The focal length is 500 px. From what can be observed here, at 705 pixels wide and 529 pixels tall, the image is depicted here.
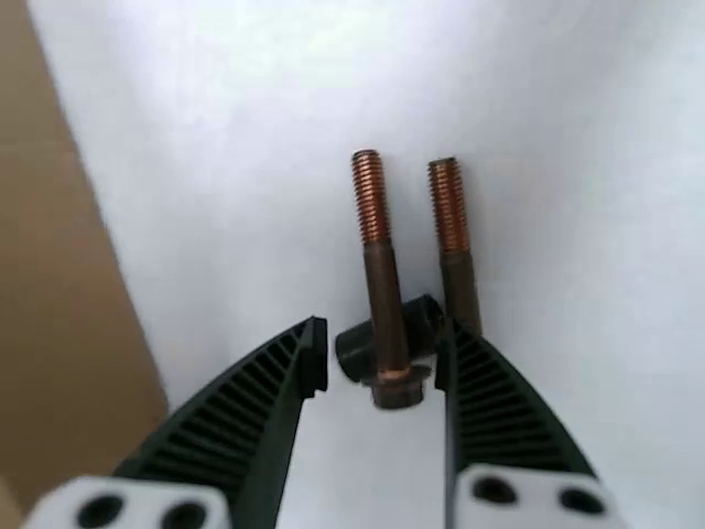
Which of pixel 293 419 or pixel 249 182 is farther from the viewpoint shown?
pixel 249 182

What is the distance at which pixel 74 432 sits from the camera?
16.5 cm

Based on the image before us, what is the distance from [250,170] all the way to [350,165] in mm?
35

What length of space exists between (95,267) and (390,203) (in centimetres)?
11.1

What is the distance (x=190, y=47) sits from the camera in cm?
16.0

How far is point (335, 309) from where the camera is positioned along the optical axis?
0.565 ft

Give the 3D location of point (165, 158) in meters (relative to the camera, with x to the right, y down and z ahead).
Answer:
(-0.066, -0.037, 0.174)

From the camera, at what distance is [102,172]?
0.602 feet

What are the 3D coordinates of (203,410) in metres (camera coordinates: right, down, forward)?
(-0.029, 0.028, 0.097)

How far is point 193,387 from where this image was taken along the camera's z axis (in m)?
0.20

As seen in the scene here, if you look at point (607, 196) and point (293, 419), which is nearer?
point (293, 419)

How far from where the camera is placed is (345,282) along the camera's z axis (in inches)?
6.62

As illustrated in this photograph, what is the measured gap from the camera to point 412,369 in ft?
0.47

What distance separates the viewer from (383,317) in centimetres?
14.3

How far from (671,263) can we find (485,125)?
64 millimetres

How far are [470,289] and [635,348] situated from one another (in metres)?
0.05
